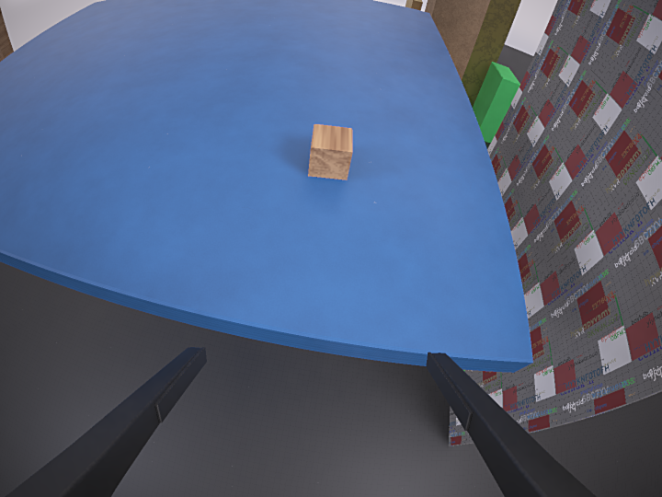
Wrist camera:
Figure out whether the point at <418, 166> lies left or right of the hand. Right.
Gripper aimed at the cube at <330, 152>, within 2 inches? No.
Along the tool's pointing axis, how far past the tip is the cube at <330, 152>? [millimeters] The cube at <330, 152> is 158 millimeters ahead.
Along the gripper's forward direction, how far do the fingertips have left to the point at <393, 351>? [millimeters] Around 90 millimeters forward.
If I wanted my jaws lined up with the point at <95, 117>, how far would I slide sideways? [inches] Estimate: 10.6 inches to the left.
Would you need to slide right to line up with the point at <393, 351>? Yes.
